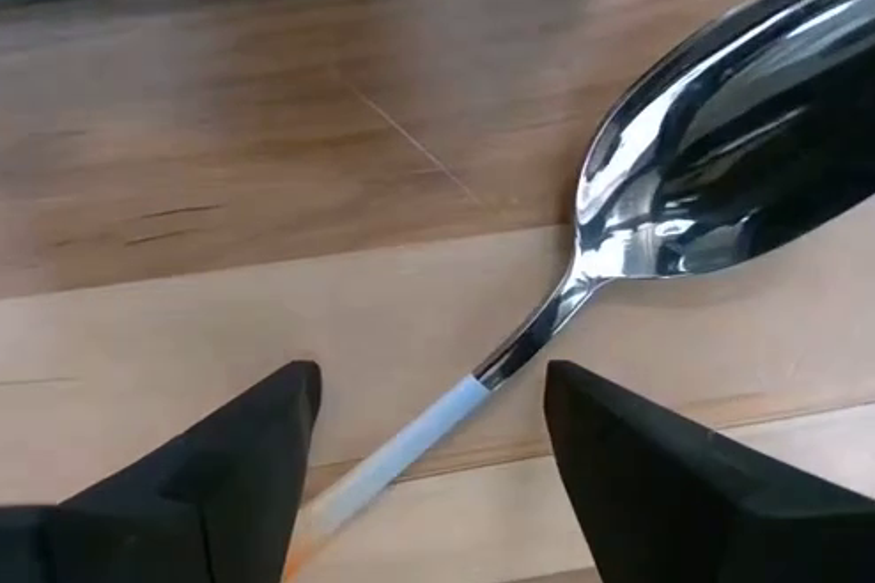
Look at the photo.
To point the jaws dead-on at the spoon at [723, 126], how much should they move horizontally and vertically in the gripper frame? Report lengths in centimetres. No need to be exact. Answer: Right 5 cm, up 5 cm.
